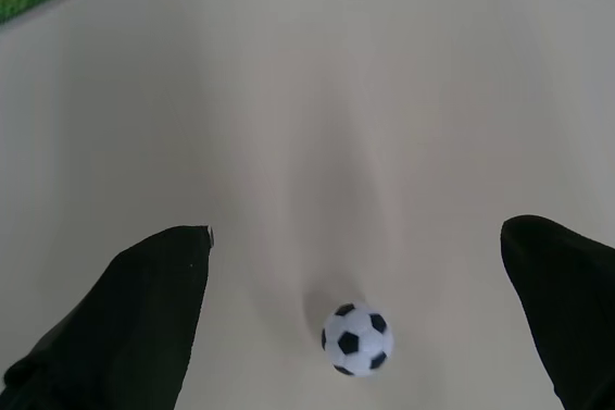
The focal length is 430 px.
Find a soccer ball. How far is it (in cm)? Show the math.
Pixel: (355, 334)
Opposite edges: (338, 307), (375, 370)
Apparent size = √((375 - 338)² + (370 - 307)²) = 73 px
Physical size ≈ 2.3 cm
Depth = focal length · physical size / apparent size = 430 · 2.3 / 73 = 13.5 cm
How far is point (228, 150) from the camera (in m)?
0.165
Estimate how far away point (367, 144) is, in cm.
17.9
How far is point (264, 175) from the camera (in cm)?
16.4
